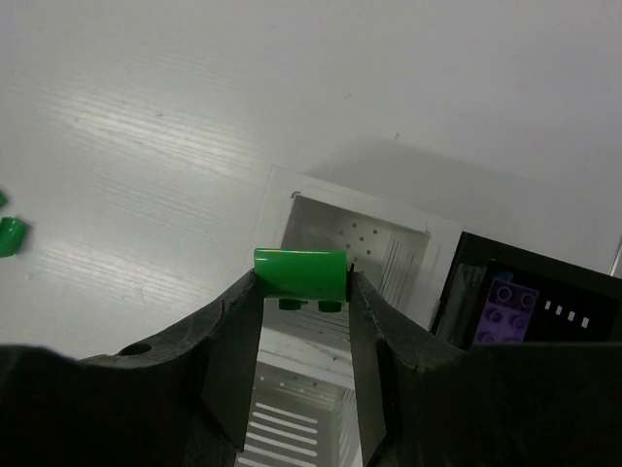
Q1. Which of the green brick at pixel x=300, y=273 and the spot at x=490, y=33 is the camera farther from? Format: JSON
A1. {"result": "spot at x=490, y=33"}

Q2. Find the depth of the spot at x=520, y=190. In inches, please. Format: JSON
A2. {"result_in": 13}

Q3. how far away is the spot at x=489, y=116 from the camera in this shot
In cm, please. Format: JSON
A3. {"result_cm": 32}

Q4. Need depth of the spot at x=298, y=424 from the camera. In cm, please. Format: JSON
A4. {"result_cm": 29}

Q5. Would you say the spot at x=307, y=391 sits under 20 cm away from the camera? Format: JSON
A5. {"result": false}

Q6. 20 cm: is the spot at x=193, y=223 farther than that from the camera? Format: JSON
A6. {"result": true}

